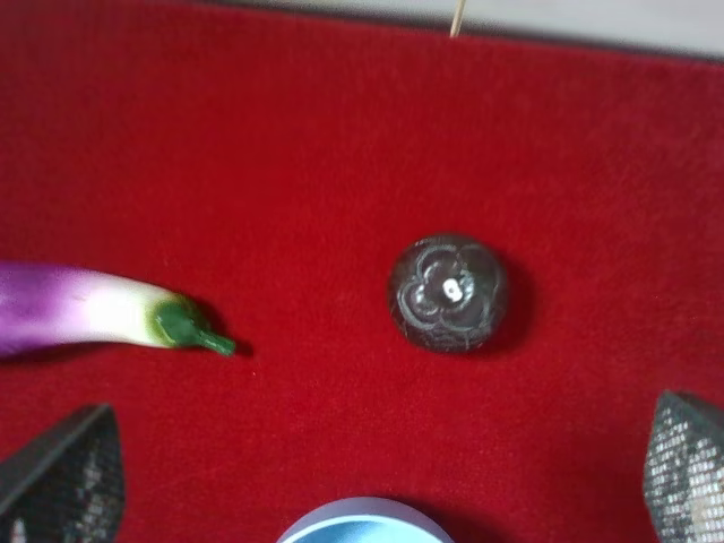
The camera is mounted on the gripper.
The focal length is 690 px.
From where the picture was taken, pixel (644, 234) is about 37 cm away.
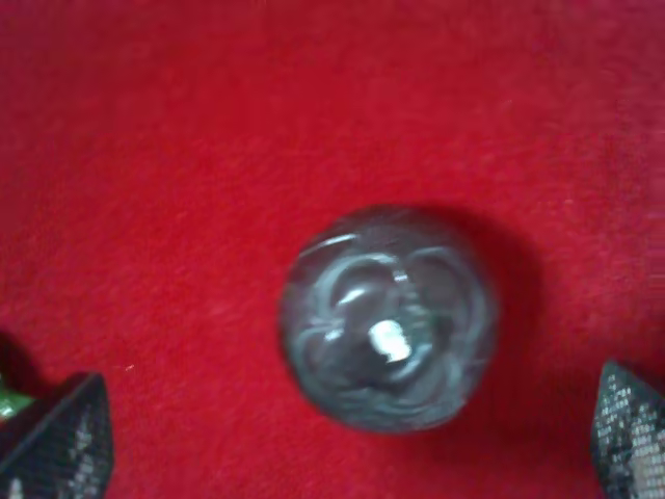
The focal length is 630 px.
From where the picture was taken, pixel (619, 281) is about 20 cm away.
